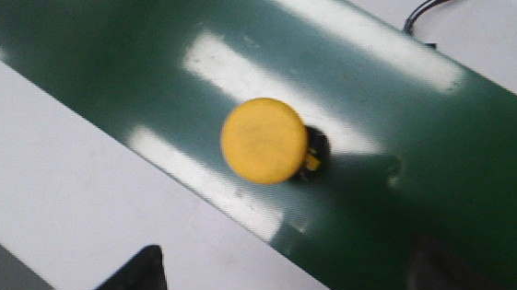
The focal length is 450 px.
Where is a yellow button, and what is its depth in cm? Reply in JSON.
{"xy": [264, 133], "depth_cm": 17.0}
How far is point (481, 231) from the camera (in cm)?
24.6
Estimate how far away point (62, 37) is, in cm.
29.5
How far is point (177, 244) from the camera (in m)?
0.350
